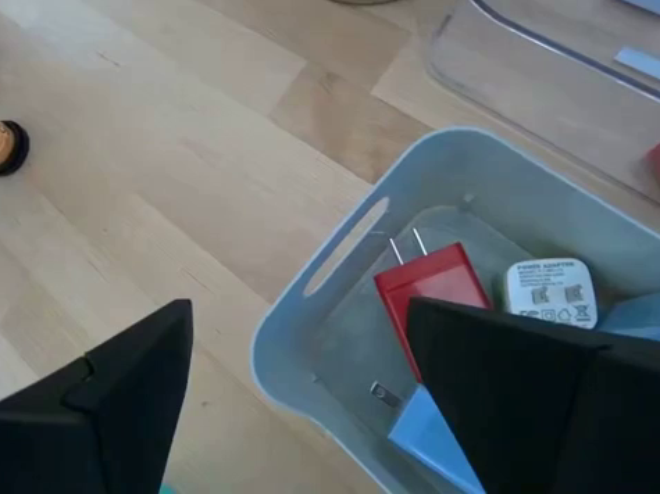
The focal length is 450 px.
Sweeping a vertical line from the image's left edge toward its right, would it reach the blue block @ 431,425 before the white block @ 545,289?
yes
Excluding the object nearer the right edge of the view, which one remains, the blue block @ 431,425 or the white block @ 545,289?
the blue block
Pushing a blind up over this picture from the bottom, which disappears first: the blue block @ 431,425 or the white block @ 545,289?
the blue block
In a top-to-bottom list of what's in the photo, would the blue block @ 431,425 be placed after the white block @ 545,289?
yes
